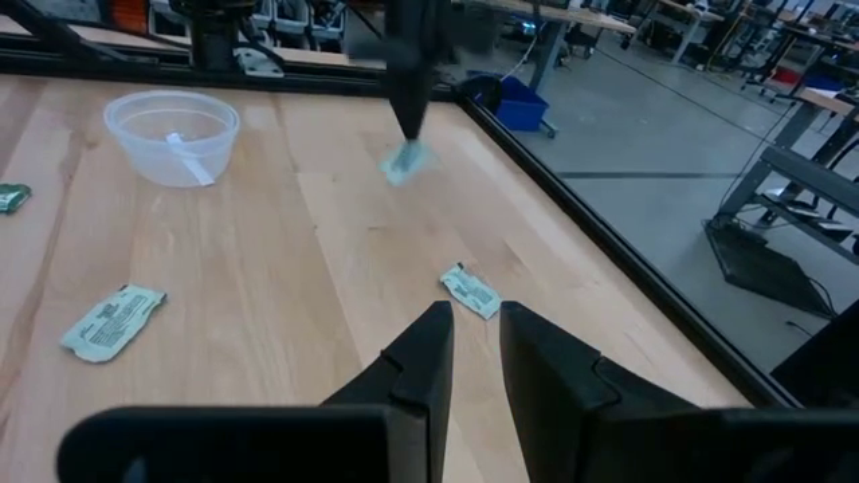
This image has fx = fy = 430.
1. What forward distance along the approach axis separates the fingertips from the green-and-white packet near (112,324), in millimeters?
139 millimeters
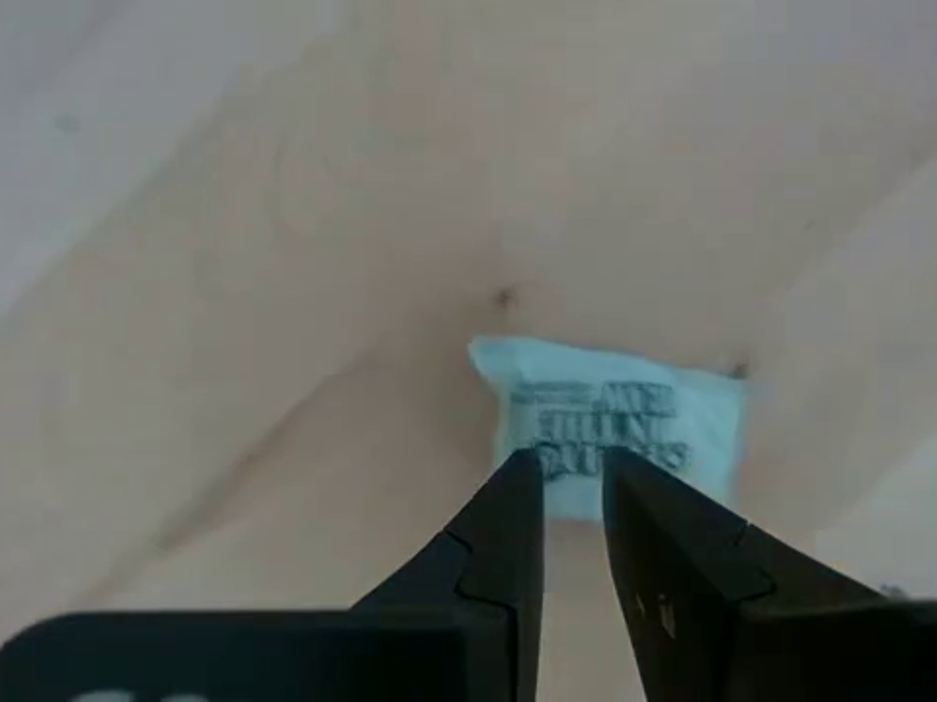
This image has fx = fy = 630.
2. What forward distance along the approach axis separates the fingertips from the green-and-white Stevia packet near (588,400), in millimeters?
19 millimeters
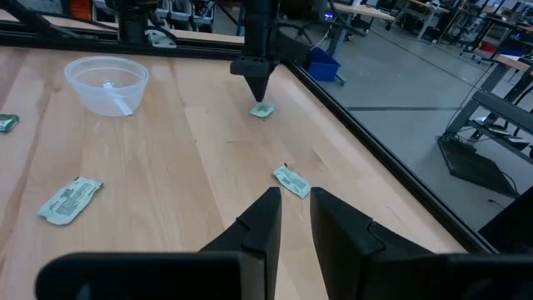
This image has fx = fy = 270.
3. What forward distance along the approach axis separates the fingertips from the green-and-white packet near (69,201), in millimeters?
139 millimeters
